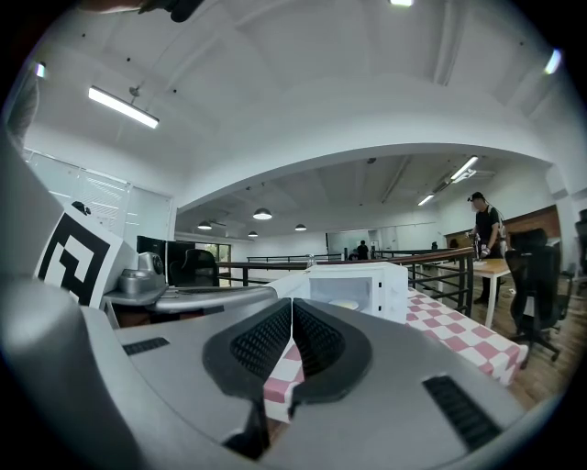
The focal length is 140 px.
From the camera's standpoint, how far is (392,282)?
0.46 m

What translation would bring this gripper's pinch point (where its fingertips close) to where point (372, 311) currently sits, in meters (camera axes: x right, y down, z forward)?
(0.342, 0.287, 0.391)

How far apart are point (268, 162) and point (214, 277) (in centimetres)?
154.3

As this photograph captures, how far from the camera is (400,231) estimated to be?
4676 millimetres

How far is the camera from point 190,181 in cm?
256.4

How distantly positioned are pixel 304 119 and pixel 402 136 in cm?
125.1

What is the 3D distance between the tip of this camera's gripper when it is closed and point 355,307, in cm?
63.5

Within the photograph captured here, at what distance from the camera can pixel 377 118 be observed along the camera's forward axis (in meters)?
1.23

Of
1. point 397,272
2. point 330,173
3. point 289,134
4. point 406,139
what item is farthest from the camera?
point 330,173

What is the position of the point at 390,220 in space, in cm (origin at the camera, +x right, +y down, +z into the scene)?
(384.2, -45.5, 490.3)

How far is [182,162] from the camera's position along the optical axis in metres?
2.52

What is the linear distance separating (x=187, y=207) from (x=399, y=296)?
355.7 centimetres

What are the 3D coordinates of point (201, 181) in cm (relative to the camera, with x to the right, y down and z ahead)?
(-184.2, -100.6, 235.0)

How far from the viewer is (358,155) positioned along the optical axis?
1.37 metres

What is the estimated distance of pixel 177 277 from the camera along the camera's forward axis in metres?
0.86

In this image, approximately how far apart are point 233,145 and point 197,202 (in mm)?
1315

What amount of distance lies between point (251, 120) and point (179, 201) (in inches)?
90.58

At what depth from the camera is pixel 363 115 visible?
4.259 ft

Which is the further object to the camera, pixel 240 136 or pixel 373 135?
pixel 240 136

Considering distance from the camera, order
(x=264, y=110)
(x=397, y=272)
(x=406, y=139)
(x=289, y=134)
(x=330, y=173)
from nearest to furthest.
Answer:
(x=397, y=272) → (x=406, y=139) → (x=289, y=134) → (x=264, y=110) → (x=330, y=173)

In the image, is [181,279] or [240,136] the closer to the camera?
[181,279]

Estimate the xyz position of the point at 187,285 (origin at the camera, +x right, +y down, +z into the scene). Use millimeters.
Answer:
(-881, 437, 935)

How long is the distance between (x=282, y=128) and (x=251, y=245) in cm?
568.8

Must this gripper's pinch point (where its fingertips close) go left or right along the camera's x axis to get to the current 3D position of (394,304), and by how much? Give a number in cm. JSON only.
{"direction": "right", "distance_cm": 40.7}

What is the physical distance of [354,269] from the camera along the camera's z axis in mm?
556

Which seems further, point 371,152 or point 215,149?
point 215,149

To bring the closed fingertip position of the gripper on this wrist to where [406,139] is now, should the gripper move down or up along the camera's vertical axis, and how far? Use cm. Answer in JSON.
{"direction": "up", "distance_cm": 105.4}
